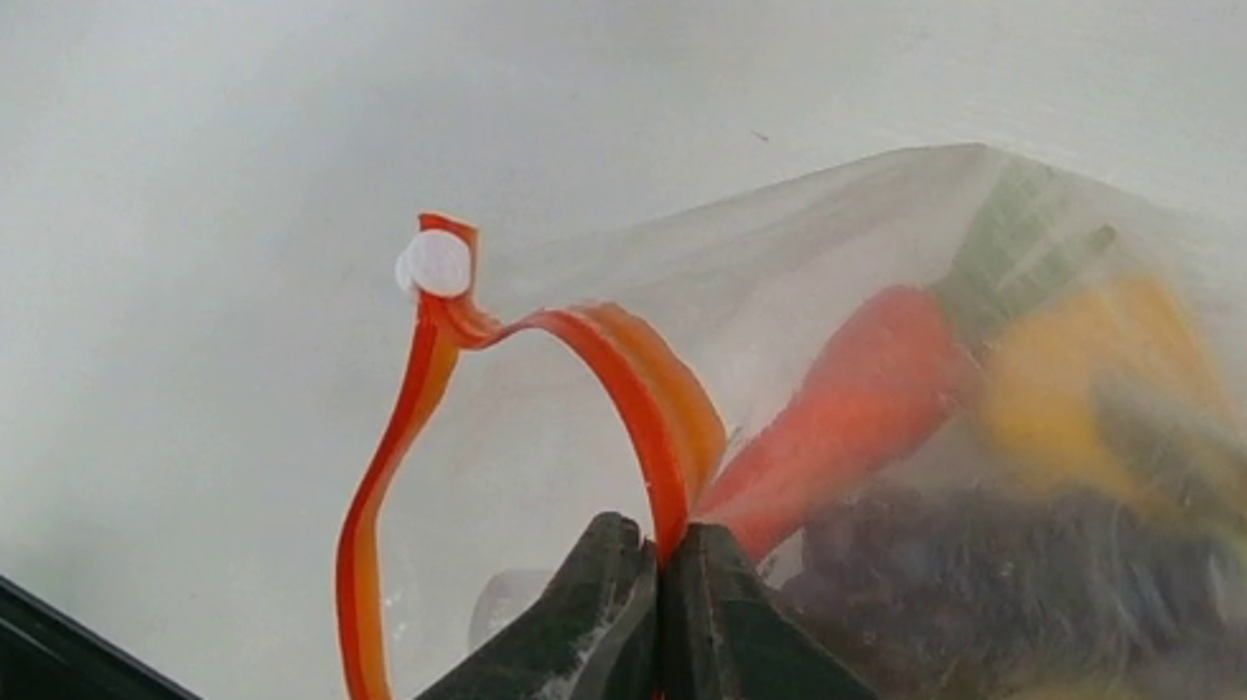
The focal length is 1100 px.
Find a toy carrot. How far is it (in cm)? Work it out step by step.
Position in the image: (891, 372)
Opposite edges: (849, 318), (948, 417)
Size in pixels = √((948 − 849)² + (417 − 318)²) = 140 px
True size ≈ 4.9 cm
Depth = focal length × true size ÷ size in pixels = 1100 × 4.9 ÷ 140 = 38.5 cm
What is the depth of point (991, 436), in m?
0.360
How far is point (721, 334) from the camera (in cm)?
40.5
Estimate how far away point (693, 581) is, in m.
0.117
